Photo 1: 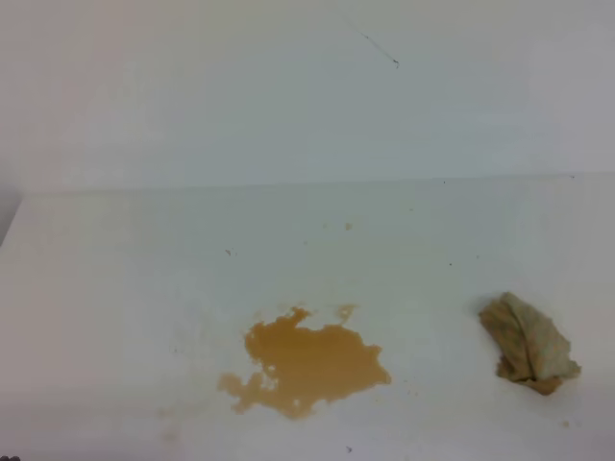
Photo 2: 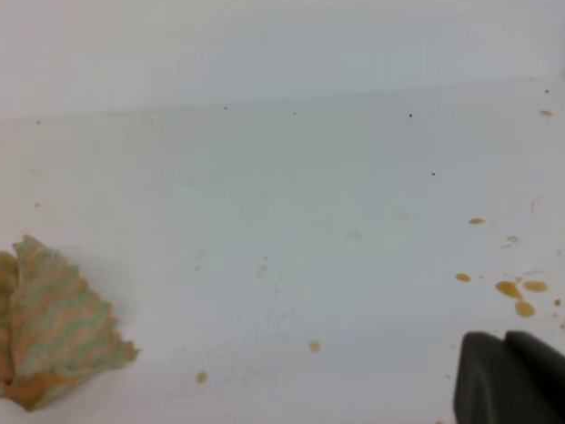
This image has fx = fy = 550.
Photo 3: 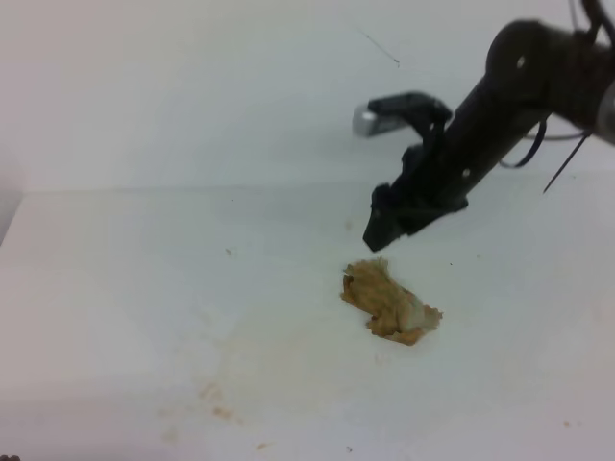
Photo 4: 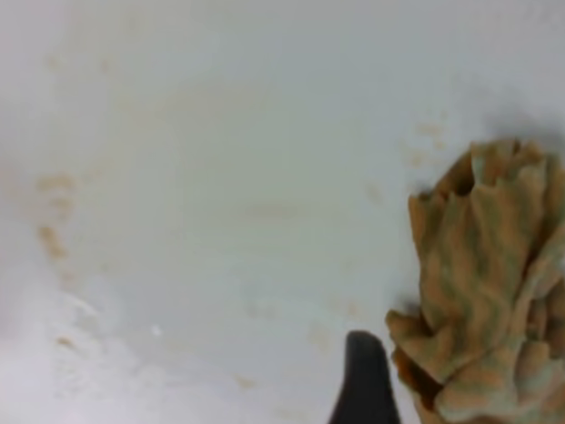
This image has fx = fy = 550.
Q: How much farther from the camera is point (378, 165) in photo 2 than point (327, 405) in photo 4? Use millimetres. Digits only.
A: 189
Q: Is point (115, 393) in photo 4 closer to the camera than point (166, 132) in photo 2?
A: yes
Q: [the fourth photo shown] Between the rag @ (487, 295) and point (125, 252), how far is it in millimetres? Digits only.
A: 173
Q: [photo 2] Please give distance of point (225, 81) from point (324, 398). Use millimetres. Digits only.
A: 335
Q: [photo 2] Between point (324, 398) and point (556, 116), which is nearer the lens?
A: point (324, 398)
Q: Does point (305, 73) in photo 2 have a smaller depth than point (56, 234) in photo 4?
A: no
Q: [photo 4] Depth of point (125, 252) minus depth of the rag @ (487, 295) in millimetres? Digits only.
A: 74
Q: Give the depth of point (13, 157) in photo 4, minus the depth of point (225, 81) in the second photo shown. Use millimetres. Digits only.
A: -234
